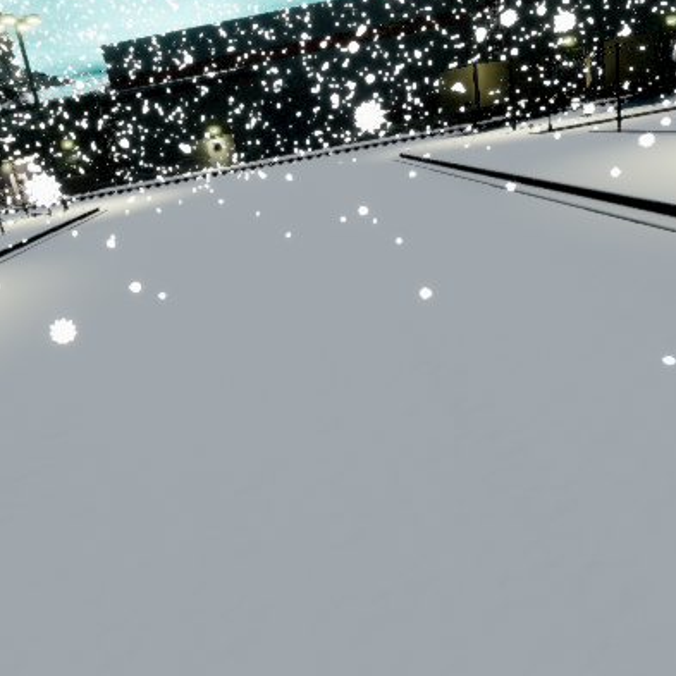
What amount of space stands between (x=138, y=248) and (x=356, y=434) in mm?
11751

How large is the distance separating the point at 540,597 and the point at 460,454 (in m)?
1.23

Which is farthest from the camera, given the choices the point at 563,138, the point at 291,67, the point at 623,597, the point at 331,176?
the point at 291,67

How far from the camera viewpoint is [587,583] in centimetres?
312

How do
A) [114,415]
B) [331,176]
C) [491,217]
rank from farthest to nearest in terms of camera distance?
[331,176] > [491,217] > [114,415]

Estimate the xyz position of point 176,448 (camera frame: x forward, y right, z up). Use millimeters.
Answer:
(4672, -1395, -922)

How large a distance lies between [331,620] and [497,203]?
11.2 metres

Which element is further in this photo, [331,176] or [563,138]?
[331,176]

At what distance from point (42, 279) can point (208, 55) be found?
1398 inches

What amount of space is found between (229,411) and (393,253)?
217 inches

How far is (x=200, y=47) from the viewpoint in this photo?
40.4 metres

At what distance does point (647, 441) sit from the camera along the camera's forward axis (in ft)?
13.5

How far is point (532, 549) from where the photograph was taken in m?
3.34

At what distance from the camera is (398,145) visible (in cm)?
3624

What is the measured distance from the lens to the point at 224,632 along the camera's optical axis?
9.82 ft

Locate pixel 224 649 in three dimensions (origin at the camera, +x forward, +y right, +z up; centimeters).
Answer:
(290, -59, -155)

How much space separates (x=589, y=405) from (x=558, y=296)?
2.55 meters

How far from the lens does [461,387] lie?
510cm

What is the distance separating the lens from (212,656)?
287 centimetres

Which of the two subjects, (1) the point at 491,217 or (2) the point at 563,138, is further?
(2) the point at 563,138

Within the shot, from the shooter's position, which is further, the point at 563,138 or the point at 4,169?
the point at 4,169

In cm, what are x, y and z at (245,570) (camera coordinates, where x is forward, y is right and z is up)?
(338, -57, -135)

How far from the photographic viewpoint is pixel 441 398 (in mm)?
4965
